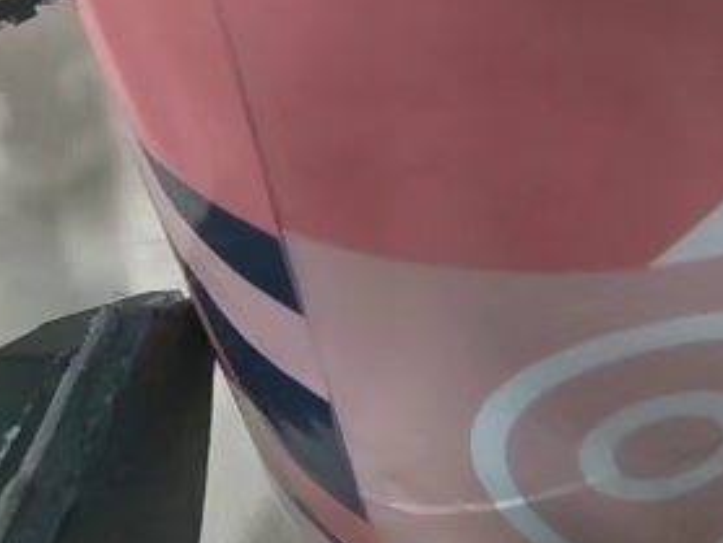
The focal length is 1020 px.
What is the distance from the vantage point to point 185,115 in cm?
5.8

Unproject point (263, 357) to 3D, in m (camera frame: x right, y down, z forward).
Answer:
(-0.006, 0.006, 0.069)

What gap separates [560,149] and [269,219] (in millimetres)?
18

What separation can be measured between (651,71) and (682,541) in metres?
0.040

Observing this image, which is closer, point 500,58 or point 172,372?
point 500,58

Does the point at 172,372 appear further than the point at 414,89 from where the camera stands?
Yes

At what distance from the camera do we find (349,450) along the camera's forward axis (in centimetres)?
7.1

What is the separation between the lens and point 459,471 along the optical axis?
0.069m

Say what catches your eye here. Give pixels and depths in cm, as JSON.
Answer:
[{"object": "tube", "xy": [615, 118], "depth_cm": 5.1}]

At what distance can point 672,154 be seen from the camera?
0.052 m

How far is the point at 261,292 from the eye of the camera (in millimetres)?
64

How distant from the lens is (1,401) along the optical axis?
0.237 ft

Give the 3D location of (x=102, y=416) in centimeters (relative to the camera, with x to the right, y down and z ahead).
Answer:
(-1.7, 1.0, 7.1)

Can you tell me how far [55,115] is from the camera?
0.166 m

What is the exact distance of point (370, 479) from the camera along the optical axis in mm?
73
